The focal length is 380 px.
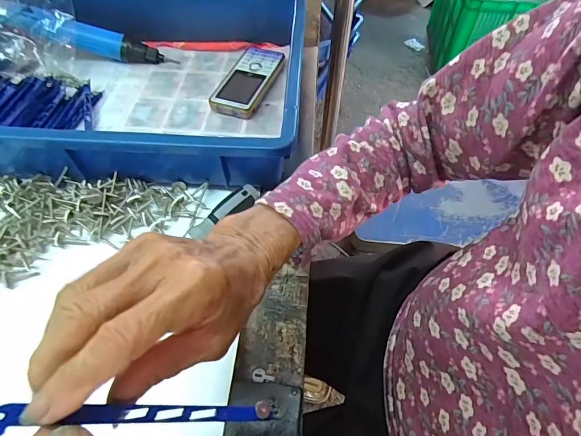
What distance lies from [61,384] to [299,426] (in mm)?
174

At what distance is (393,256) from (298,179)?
23.1 cm

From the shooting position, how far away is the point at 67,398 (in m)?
0.144

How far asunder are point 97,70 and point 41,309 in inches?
13.46

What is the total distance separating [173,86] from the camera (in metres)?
0.510

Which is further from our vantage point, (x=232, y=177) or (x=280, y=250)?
(x=232, y=177)

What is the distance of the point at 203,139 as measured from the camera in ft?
1.134

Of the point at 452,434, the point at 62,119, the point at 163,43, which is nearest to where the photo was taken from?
the point at 452,434

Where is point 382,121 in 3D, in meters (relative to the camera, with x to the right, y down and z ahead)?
(0.076, -0.080, 0.314)

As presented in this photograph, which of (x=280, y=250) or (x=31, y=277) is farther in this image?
(x=31, y=277)

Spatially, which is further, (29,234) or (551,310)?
(29,234)

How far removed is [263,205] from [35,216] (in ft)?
0.822

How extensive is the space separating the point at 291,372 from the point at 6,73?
52.3 centimetres

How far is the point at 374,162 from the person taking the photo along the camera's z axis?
0.956 ft

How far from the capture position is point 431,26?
208.9cm

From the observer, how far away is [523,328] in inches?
7.63

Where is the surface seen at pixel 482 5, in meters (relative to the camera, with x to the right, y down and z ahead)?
(0.687, -0.758, 1.354)

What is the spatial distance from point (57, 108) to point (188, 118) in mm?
158

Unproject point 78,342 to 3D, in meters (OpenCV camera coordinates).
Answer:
(-0.082, 0.048, 0.150)

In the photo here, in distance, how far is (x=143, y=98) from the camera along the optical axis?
1.632 feet

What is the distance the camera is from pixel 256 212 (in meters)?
0.256

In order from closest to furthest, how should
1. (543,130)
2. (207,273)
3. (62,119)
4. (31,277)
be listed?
(207,273), (543,130), (31,277), (62,119)

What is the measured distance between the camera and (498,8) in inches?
53.38
